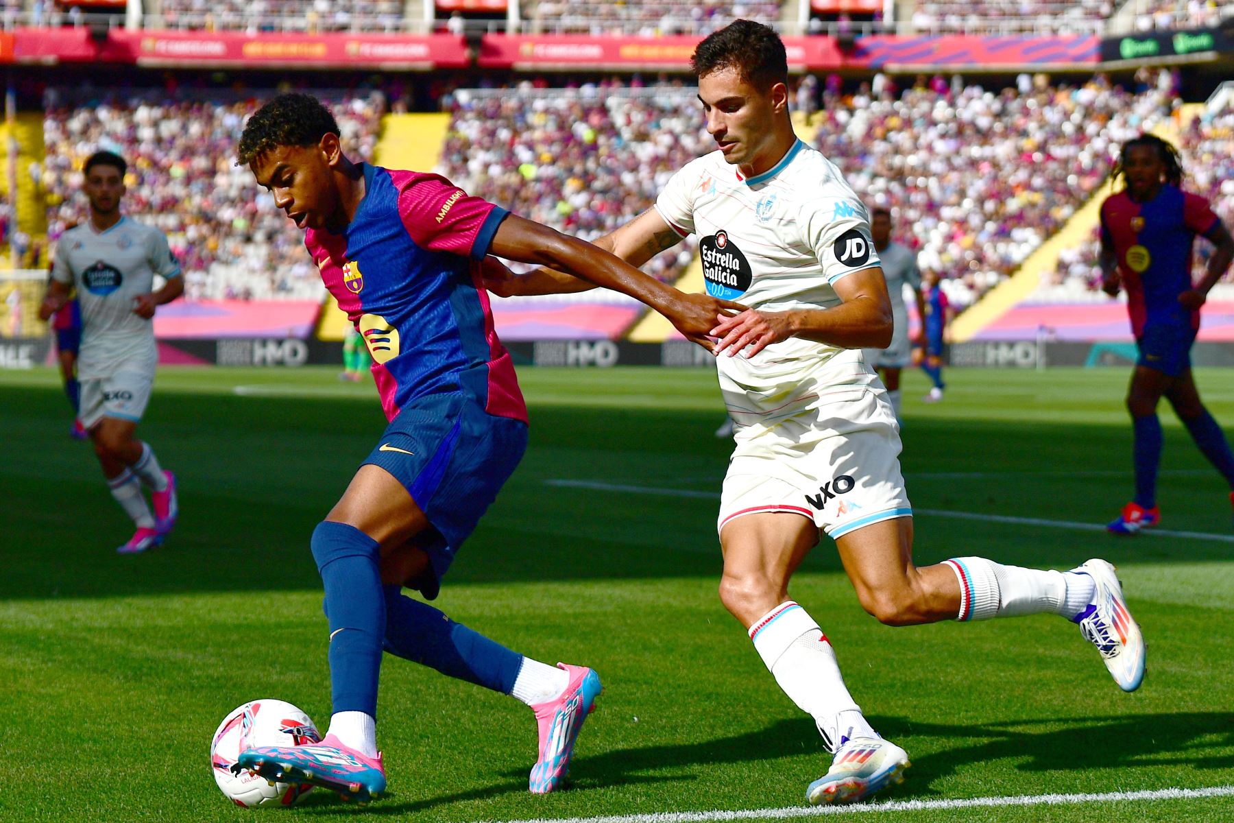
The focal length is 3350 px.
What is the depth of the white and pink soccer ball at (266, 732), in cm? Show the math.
Opposite edges: (212, 738), (321, 737)
Actual span ≈ 27.9 cm
Span in pixels = √((321 − 212)² + (738 − 737)²) = 109 px
Depth = focal length × actual span / span in pixels = 3350 × 27.9 / 109 = 857.5 cm
